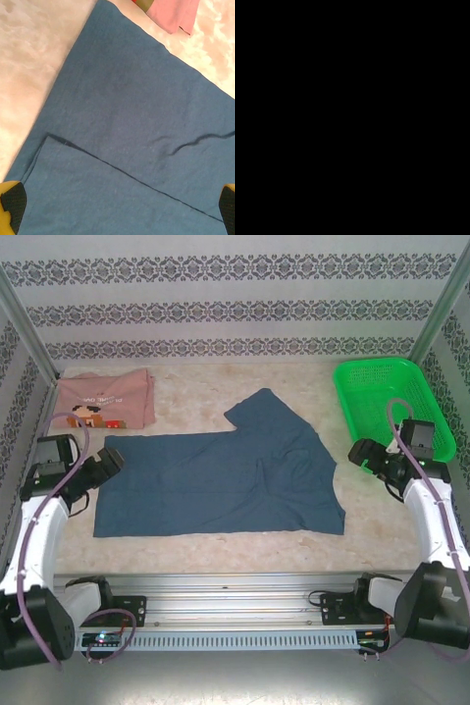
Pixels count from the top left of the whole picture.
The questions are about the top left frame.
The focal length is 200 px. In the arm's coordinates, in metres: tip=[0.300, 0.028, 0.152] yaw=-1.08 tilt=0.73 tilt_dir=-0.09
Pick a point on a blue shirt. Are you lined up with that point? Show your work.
Blue shirt: at (129, 125)
Where the gripper would land if it went straight down: (66, 166)
Error right in the picture ≈ 0.076 m
Error up in the picture ≈ 0.051 m
Picture right, in the arm's axes = (cos(yaw), sin(yaw)) = (cos(-1.08), sin(-1.08)) = (0.471, -0.882)
Picture up, in the arm's axes = (-sin(yaw), cos(yaw)) = (0.882, 0.471)
Move = error right × picture right + error up × picture up = 0.076 × (0.471, -0.882) + 0.051 × (0.882, 0.471) = (0.081, -0.043) m
Goal = tip + move = (0.300, 0.028) + (0.081, -0.043) = (0.381, -0.015) m
Distance to move = √(0.081² + (-0.043)²) = 0.092 m
Lined up (within 0.02 m)? 0.092 ≥ 0.02, so no
